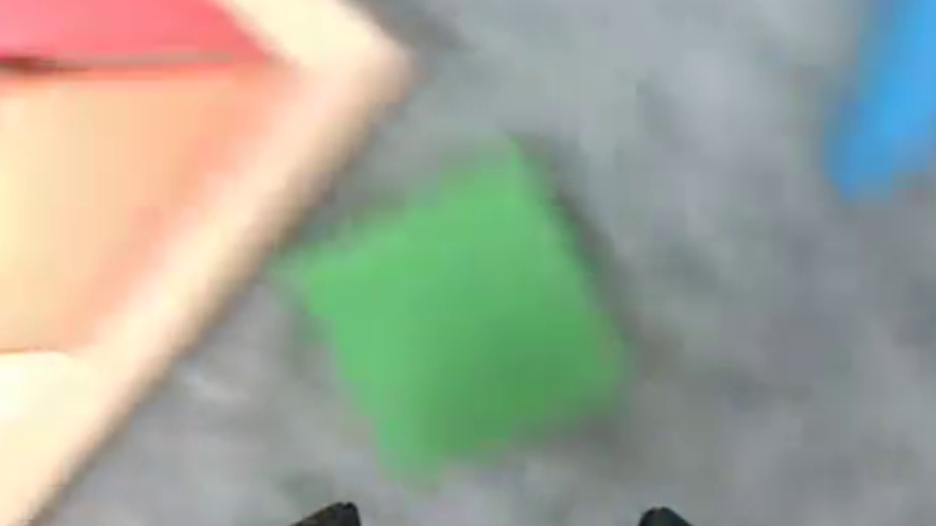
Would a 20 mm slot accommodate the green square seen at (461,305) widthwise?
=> No.
